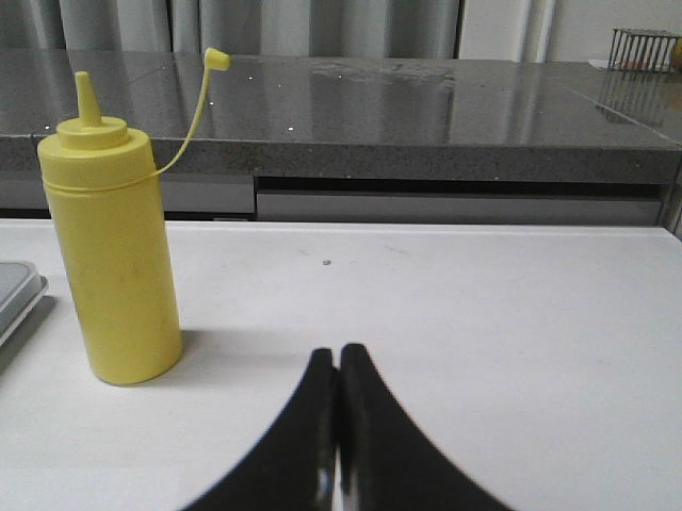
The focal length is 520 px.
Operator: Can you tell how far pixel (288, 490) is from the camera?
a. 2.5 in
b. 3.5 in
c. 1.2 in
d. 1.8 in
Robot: a. 2.5 in
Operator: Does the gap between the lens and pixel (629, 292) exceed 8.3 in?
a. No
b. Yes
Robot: b. Yes
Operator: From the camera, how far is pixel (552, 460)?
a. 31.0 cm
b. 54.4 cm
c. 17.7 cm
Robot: a. 31.0 cm
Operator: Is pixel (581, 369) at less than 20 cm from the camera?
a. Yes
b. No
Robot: b. No
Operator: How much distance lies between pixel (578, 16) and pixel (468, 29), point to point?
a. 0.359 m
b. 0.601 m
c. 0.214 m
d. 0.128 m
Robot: c. 0.214 m
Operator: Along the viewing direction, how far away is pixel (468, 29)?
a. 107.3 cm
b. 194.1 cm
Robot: a. 107.3 cm
